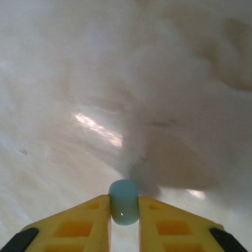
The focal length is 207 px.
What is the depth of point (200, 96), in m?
0.082
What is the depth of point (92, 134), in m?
0.103
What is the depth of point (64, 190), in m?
0.124
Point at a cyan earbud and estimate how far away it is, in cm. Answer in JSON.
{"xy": [124, 200], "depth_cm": 8.8}
